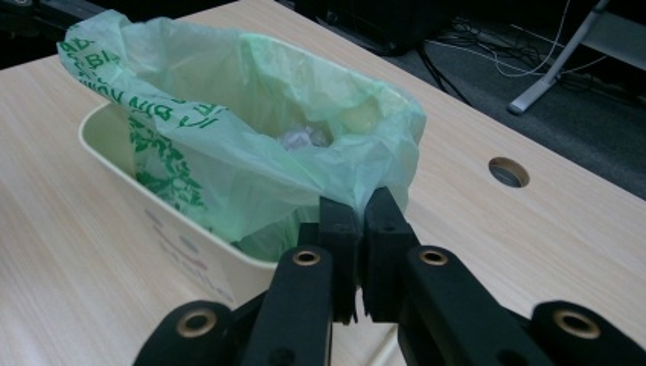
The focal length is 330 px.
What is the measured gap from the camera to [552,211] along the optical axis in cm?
36.9

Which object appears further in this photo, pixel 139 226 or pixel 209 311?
pixel 139 226

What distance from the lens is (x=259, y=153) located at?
118mm

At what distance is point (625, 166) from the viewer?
4.650 ft

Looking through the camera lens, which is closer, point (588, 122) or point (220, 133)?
point (220, 133)

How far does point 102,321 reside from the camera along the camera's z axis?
249 mm

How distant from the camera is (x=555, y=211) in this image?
14.54 inches

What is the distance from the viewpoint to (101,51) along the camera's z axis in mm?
169

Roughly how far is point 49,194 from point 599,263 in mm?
544

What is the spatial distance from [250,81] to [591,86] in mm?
2221

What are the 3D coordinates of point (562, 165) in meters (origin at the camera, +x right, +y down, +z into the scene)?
(0.307, -0.022, 0.420)

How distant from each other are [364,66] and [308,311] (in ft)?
1.66

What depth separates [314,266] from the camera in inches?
2.76

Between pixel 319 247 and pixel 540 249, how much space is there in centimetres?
34.5

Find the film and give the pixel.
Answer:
[381, 163]

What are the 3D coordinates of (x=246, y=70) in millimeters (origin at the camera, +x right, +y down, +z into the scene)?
(-60, -88, 261)

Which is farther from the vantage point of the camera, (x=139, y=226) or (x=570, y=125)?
(x=570, y=125)

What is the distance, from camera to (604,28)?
1491 millimetres
